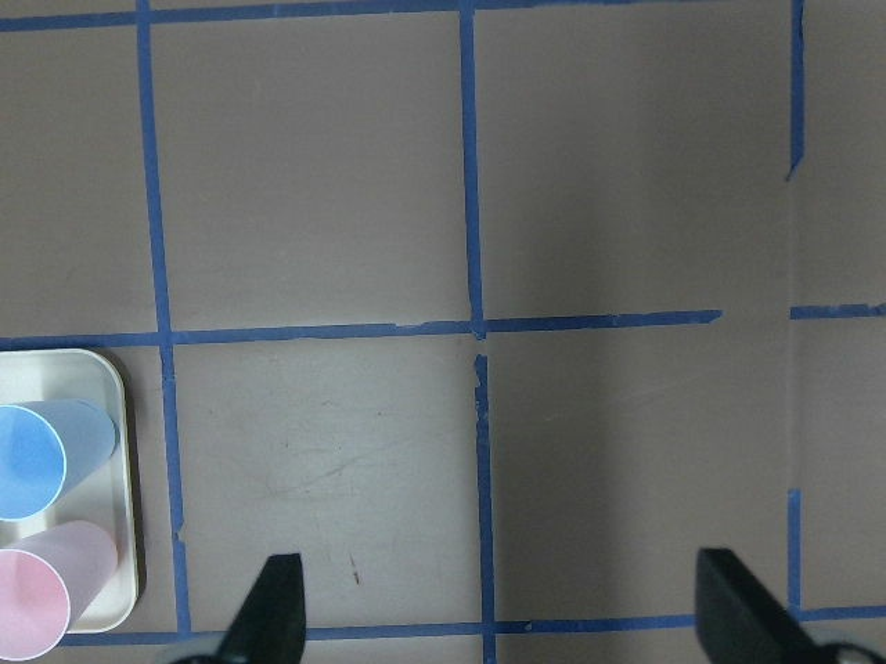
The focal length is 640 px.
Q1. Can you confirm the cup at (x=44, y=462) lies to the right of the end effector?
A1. No

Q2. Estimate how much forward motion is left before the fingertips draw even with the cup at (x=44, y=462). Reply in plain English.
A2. 31.1 centimetres or so.

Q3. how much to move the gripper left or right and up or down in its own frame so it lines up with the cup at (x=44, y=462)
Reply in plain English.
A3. It's 31.6 centimetres to the left and 7.5 centimetres down in the gripper's frame.

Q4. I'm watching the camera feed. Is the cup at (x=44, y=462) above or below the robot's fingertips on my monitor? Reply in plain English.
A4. In the photo, the cup at (x=44, y=462) is above the robot's fingertips.

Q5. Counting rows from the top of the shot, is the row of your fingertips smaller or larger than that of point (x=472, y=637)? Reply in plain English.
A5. The row number is smaller for the fingertips.

